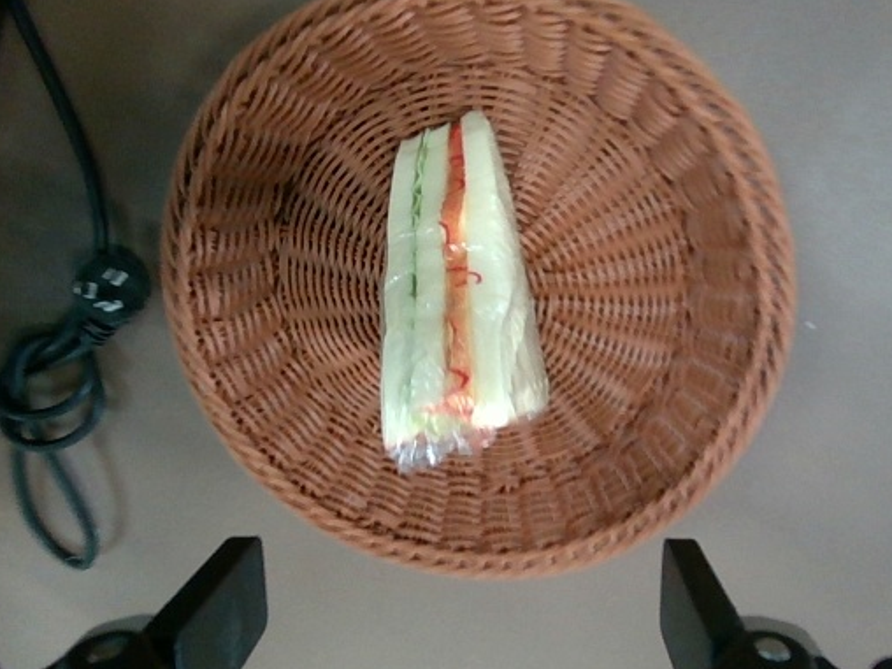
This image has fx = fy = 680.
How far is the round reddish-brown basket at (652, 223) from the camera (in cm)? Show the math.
True size ≈ 28.7 cm
Edges: (164, 271), (792, 271)
Size in pixels = 792 - 164 = 628 px
Depth = focal length * true size / size in pixels = 680 * 28.7 / 628 = 31.1 cm
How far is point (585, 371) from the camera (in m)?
0.360
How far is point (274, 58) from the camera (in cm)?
28.5
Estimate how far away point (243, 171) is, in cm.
32.2
